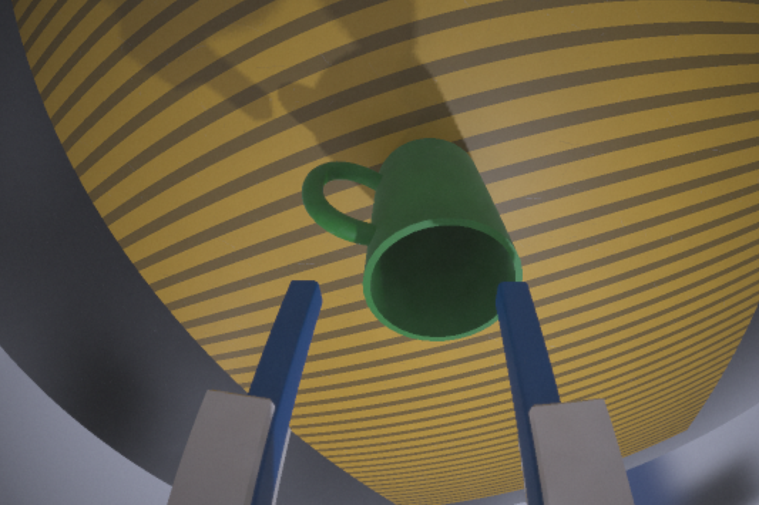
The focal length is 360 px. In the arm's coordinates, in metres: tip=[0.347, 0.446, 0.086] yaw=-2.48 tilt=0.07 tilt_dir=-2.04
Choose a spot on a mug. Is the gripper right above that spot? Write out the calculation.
Mug: at (426, 263)
Spot straight below the gripper: (405, 183)
Gap right in the picture ≈ 0.012 m
Gap up in the picture ≈ -0.036 m
Picture right, in the arm's axes = (cos(yaw), sin(yaw)) = (cos(-2.48), sin(-2.48)) = (-0.789, -0.614)
Picture up, in the arm's axes = (-sin(yaw), cos(yaw)) = (0.614, -0.789)
Move = gap right × picture right + gap up × picture up = 0.012 × (-0.789, -0.614) + (-0.036) × (0.614, -0.789) = (-0.032, 0.021) m
Target = tip + move = (0.347, 0.446) + (-0.032, 0.021) = (0.315, 0.467) m
Distance to move = √((-0.032)² + 0.021²) = 0.038 m
Lined up (within 0.02 m)? 0.038 ≥ 0.02, so no
